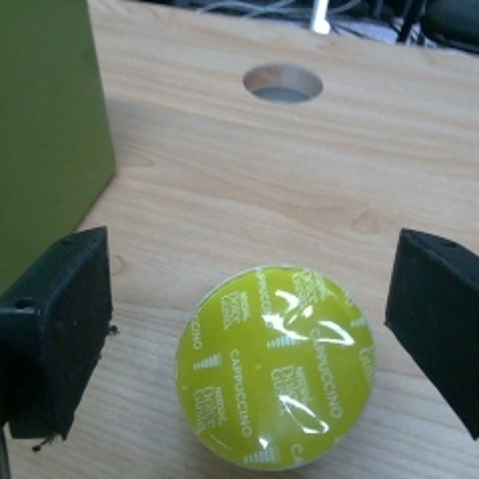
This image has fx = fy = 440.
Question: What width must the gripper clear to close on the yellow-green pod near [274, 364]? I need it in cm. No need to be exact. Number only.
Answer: 5

